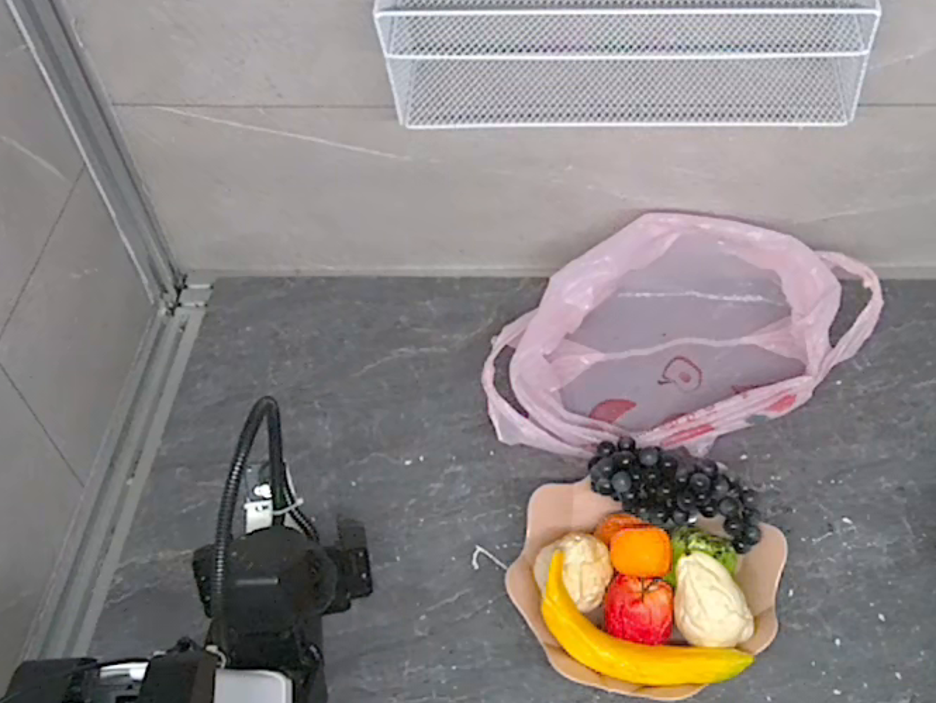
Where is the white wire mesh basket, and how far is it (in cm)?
(483, 47), 90.1 cm
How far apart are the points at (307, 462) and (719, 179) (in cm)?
54.8
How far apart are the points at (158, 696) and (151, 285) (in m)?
0.86
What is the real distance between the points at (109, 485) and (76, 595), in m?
0.14
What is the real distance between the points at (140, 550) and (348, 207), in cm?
43.7
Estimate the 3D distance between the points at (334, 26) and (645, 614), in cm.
63.8
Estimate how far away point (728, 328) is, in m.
1.18
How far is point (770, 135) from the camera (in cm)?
111.6
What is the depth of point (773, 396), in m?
1.02
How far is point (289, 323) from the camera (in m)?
1.19
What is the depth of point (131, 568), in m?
0.99
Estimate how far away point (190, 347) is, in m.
1.18
